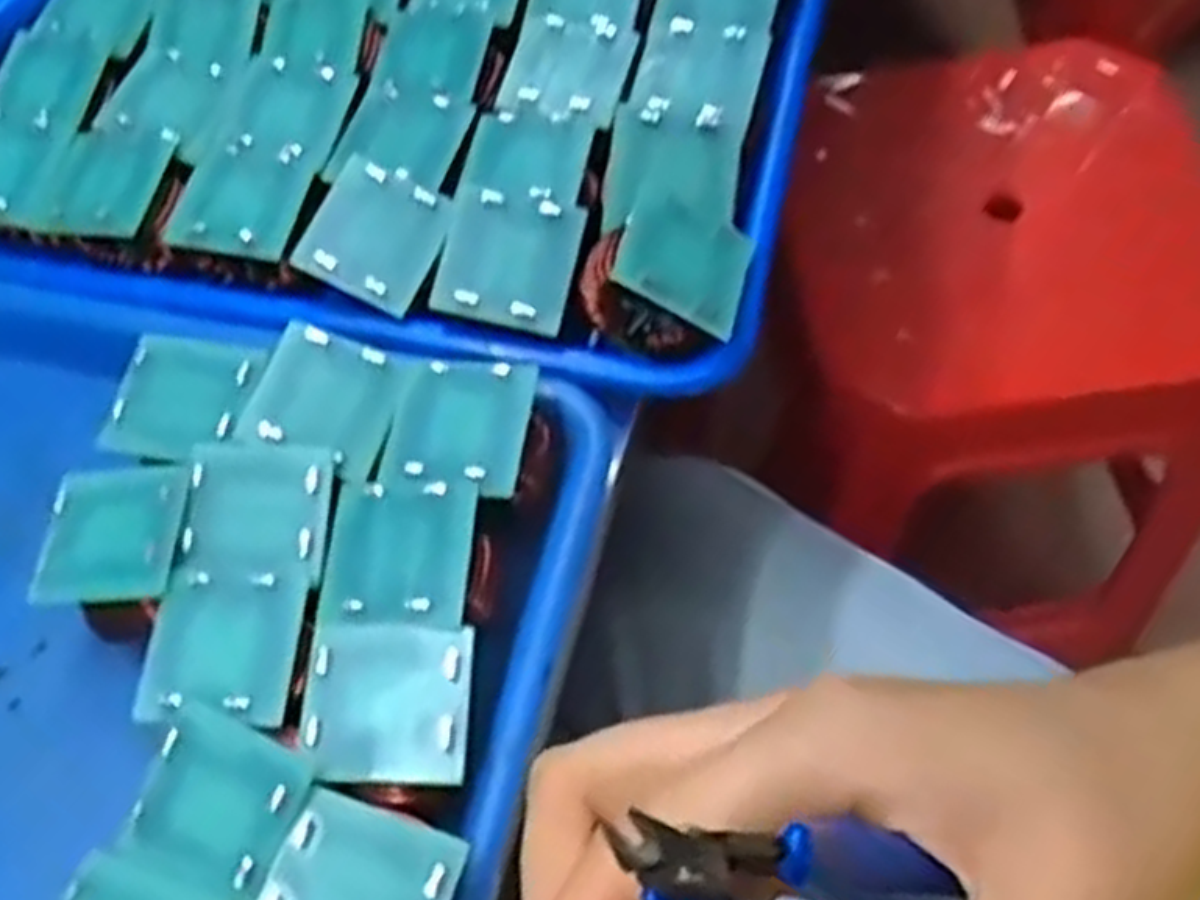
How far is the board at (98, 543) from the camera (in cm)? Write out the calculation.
Edge pixels: (157, 464), (106, 640)
Real span ≈ 5.8 cm
Apparent span = √((157 - 106)² + (640 - 464)²) = 183 px
Focal length ≈ 1140 px
Depth = focal length · real span / apparent span = 1140 · 5.8 / 183 = 36.1 cm
